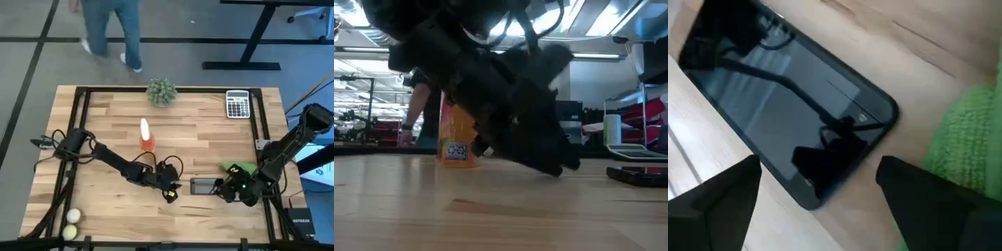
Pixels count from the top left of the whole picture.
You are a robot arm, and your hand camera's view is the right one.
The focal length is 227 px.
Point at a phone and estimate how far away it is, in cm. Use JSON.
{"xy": [789, 105], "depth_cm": 13.1}
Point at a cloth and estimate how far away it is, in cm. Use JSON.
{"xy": [977, 139], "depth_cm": 8.4}
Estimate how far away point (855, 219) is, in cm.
11.5
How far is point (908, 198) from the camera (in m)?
0.082
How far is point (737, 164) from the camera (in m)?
0.090
